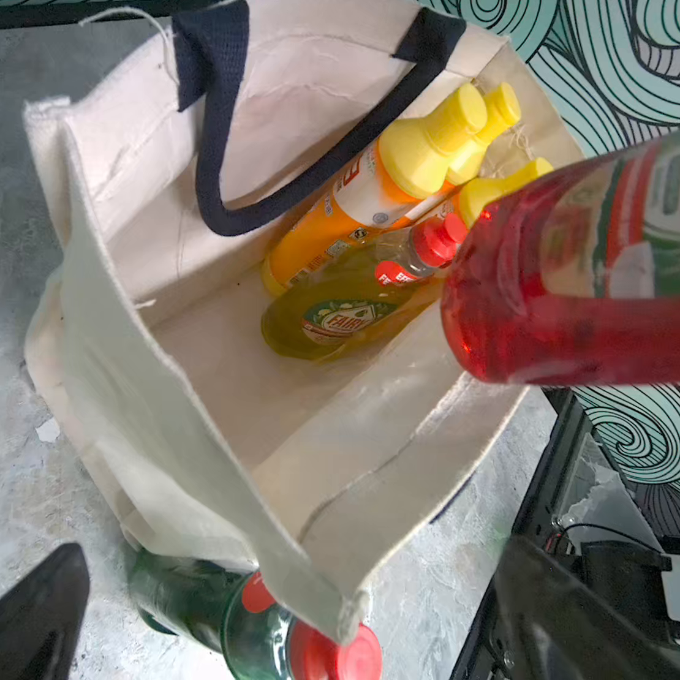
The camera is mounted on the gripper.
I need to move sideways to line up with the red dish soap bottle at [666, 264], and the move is 97 millimeters right.
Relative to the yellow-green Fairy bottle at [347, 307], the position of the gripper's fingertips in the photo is lower.
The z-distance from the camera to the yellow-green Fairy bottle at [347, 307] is 327 millimeters.
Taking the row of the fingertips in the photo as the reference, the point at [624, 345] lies above it.
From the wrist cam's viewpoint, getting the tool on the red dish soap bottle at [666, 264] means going up.
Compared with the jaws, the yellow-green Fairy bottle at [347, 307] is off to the right.
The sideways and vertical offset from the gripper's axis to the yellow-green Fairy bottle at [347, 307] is 44 millimeters right and 51 millimeters down.
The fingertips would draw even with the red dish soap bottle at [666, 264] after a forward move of 39 millimeters.
